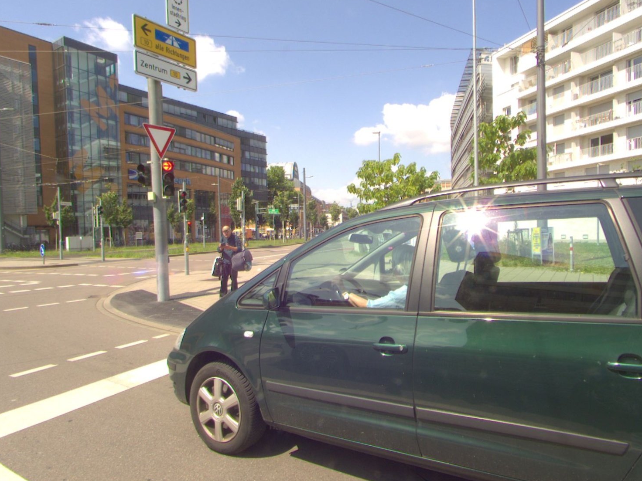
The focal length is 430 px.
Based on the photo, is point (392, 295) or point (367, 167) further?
point (367, 167)

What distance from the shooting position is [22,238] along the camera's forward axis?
5716cm

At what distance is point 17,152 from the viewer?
5508 centimetres

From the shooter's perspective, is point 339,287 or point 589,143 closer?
point 339,287

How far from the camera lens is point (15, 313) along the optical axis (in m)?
8.85

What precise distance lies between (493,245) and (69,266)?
73.6ft

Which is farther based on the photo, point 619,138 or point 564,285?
point 619,138

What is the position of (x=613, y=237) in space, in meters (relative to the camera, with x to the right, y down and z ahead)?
(1.97, -0.02, 2.86)

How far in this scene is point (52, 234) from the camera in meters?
63.8

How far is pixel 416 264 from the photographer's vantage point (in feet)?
8.54

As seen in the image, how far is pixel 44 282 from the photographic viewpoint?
1441 centimetres

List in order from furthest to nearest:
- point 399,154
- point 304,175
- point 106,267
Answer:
point 304,175
point 399,154
point 106,267

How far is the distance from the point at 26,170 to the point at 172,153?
61.5 m

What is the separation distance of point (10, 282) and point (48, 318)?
25.1 ft

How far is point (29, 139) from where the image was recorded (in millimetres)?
56997

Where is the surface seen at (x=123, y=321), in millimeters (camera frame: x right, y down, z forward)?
(-3677, 1458, 8020)

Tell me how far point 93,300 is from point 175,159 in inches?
157

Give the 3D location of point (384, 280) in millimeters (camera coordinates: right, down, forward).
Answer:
(603, 359, 4003)

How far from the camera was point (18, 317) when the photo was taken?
8.42 metres

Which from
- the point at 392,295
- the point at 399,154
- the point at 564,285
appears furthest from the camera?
the point at 399,154

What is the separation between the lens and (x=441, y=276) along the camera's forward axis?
2.24 metres

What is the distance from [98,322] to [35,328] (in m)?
0.99

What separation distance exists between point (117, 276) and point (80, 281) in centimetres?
186
